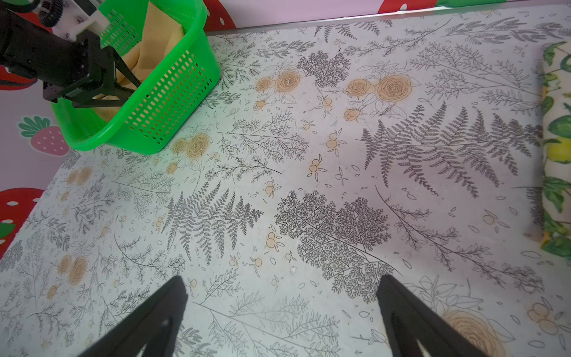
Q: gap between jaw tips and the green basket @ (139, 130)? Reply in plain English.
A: It's 31.2 cm.
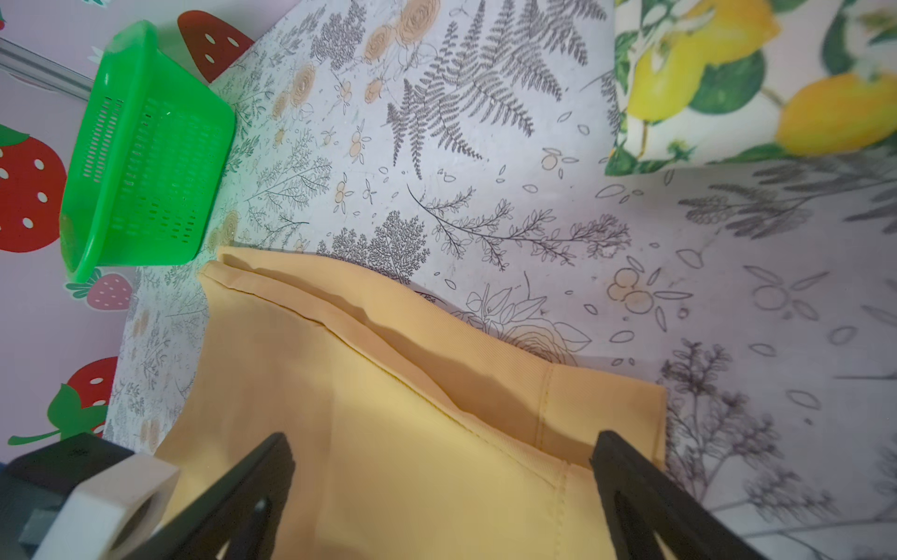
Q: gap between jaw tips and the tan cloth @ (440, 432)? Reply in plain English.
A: It's 6.2 cm.
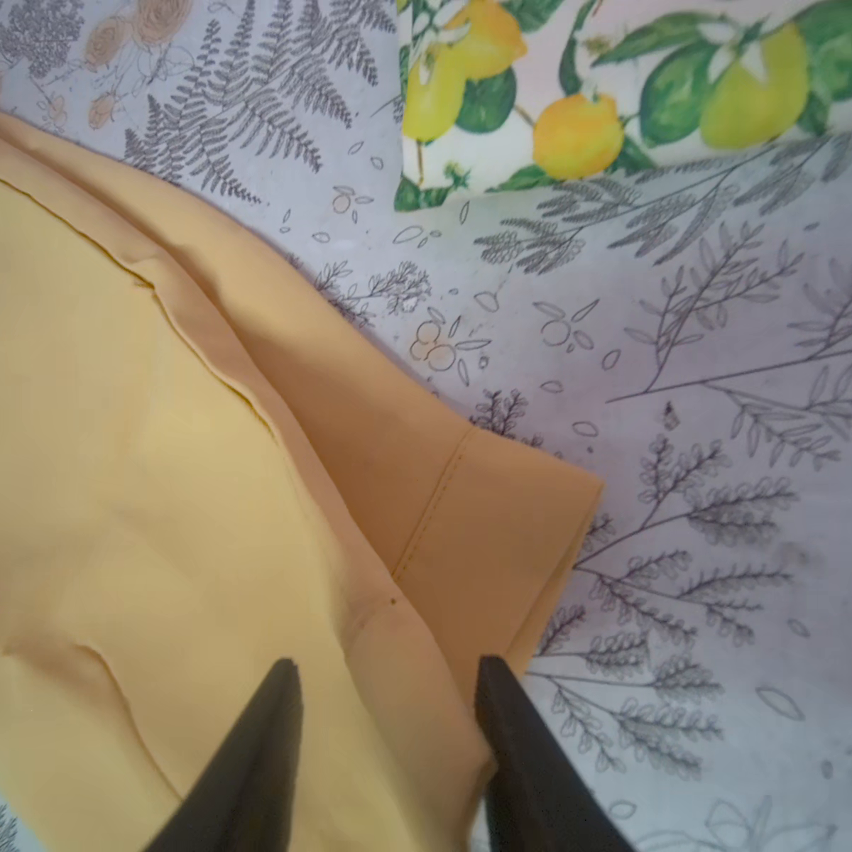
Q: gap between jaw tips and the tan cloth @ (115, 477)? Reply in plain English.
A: It's 16.3 cm.
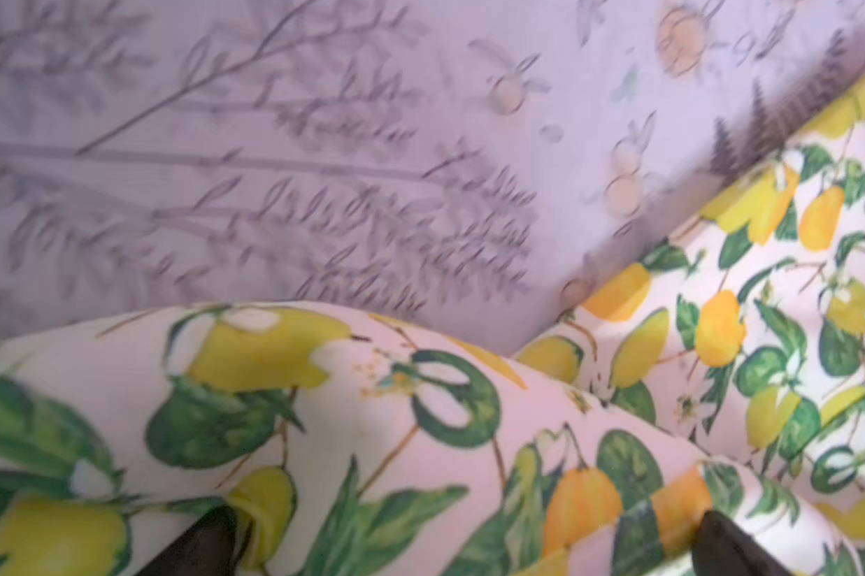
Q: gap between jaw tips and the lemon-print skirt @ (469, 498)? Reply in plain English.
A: It's 2.8 cm.
